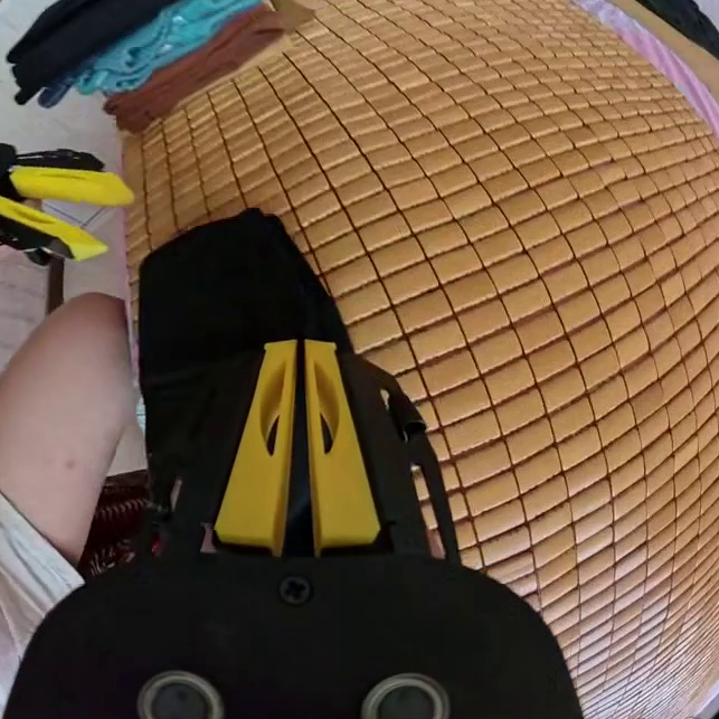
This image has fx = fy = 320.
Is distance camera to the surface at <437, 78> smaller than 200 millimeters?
no

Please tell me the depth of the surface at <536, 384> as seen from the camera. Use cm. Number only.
27.1

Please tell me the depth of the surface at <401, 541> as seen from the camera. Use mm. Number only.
61

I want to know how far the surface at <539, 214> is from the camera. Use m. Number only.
0.289

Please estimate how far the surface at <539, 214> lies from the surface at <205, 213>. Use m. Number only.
0.388

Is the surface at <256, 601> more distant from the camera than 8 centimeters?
no

